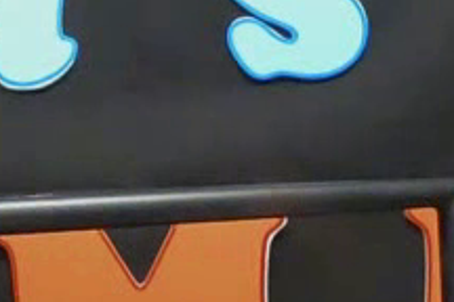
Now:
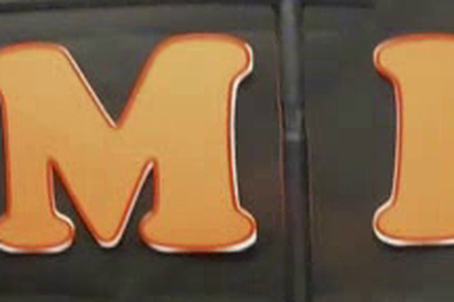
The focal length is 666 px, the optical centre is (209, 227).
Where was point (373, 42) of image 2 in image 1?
hidden
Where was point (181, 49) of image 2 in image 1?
hidden
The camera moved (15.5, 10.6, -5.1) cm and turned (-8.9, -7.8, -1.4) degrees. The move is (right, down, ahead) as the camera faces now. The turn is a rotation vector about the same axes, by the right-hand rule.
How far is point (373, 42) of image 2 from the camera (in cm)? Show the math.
In image 1: hidden, so can't triangulate
Estimated depth ≈ 85.8 cm
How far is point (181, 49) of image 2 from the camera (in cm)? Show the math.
In image 1: hidden, so can't triangulate
Estimated depth ≈ 87.1 cm
